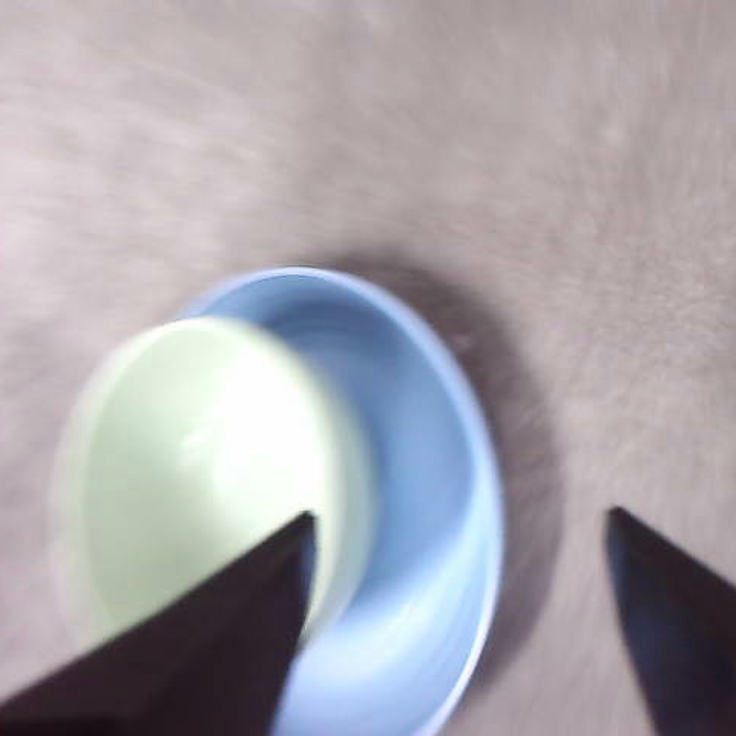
- How far ahead of your fingertips is the blue plate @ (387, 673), counting only the way the gripper faces in centimetres?
= 9.3
- The gripper must shift which way to line up with the blue plate, left or right?
= left
- In this wrist-cam shot, should you move up or down to point straight at the blue plate?
= down
